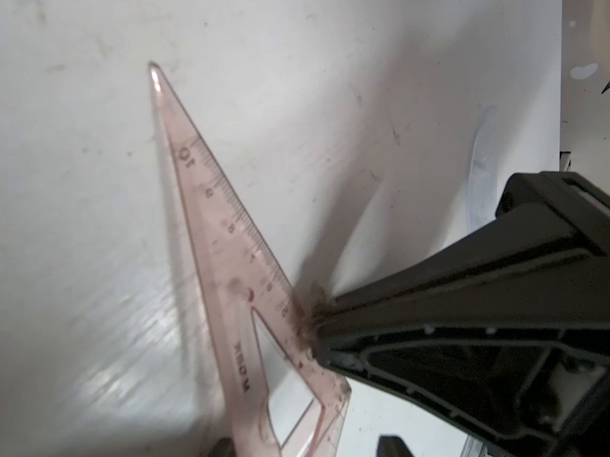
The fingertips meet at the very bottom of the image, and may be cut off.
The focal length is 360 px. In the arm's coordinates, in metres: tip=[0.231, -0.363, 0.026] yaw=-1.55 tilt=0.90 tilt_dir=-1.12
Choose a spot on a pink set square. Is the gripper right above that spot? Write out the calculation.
Pink set square: pixel (213, 223)
Going straight down, the gripper lands at: (264, 422)
Offset right in the picture ≈ -0.017 m
Offset up in the picture ≈ 0.056 m
Picture right, in the arm's axes = (cos(yaw), sin(yaw)) = (cos(-1.55), sin(-1.55)) = (0.021, -1.000)
Picture up, in the arm's axes = (-sin(yaw), cos(yaw)) = (1.000, 0.021)
Move = offset right · picture right + offset up · picture up = -0.017 · (0.021, -1.000) + 0.056 · (1.000, 0.021) = (0.056, 0.018) m
New position = tip + move = (0.231, -0.363) + (0.056, 0.018) = (0.287, -0.345) m
Distance to move = √(0.056² + 0.018²) = 0.059 m
Lined up (within 0.02 m)? 0.059 ≥ 0.02, so no
